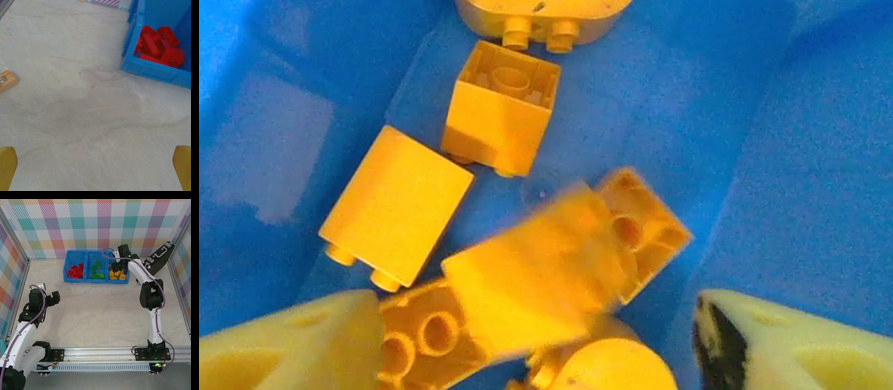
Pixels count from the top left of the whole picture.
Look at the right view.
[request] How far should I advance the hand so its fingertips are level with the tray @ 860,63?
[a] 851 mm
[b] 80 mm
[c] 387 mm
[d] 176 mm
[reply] [b] 80 mm
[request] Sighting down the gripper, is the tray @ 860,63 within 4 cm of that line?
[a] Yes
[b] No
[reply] [b] No
